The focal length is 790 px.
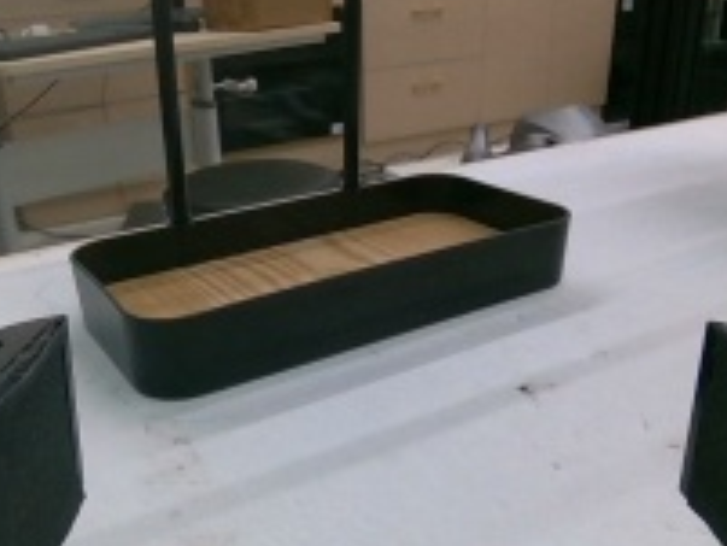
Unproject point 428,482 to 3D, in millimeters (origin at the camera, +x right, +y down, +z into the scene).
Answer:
(18, 59, 218)

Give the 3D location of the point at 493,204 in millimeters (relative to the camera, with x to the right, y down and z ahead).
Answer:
(62, -32, 387)

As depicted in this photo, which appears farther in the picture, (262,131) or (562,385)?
(262,131)

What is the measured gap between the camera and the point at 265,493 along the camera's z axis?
0.698 ft

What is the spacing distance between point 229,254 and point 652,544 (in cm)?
22.4

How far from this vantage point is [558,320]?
0.318m

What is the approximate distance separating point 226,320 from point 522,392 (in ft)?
0.334

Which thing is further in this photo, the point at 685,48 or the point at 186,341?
the point at 685,48

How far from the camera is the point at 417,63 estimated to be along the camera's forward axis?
3002 mm

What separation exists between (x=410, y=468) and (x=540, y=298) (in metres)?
0.137

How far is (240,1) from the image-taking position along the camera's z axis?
1.615 metres

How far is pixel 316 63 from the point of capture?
113.58 inches

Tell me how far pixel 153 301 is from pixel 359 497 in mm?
142

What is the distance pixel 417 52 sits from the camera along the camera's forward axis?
117.57 inches

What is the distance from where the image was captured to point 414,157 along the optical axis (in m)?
3.120

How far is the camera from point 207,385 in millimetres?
264

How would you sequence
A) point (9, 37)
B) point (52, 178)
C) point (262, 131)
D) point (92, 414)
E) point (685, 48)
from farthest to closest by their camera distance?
point (262, 131), point (685, 48), point (52, 178), point (9, 37), point (92, 414)

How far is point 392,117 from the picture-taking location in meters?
3.021

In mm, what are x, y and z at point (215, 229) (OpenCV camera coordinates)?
(-68, -19, 354)

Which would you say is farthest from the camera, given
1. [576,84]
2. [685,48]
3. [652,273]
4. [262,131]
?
[576,84]

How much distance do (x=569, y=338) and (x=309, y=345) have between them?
0.328ft

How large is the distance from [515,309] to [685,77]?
92.27 inches

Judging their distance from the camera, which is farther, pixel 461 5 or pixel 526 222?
pixel 461 5
